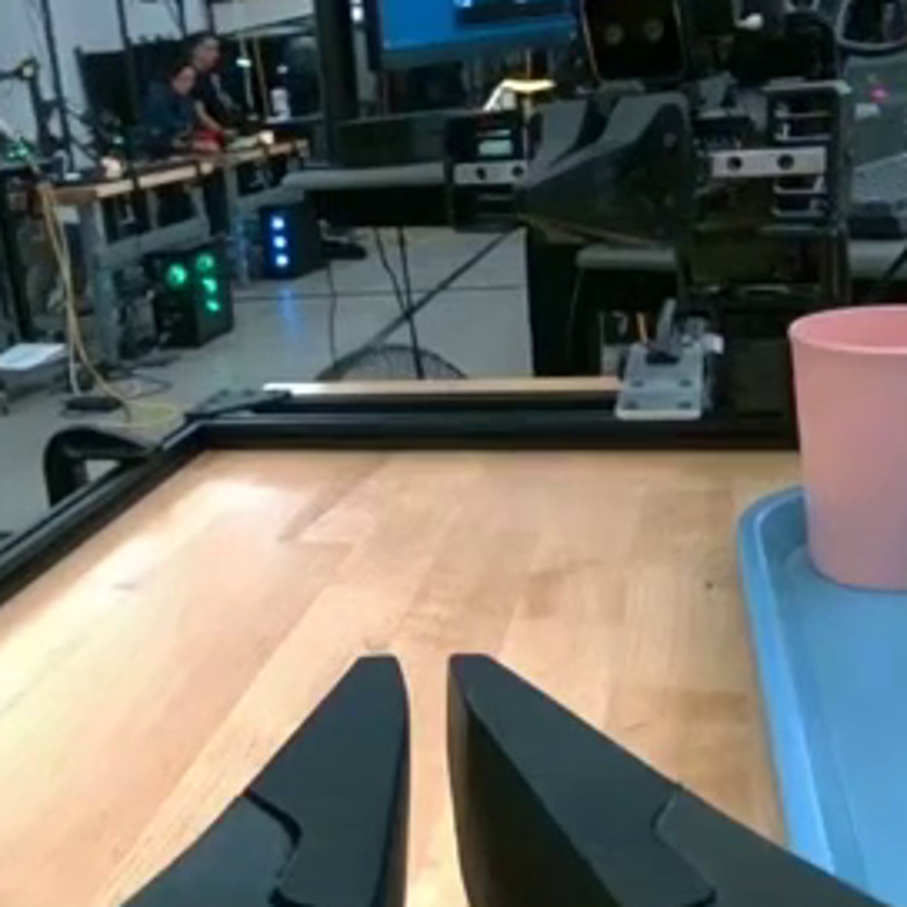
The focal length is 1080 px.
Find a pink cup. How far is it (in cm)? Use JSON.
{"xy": [898, 368], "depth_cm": 41.4}
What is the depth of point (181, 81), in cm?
452.9
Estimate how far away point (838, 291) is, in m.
0.624
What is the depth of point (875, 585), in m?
0.462
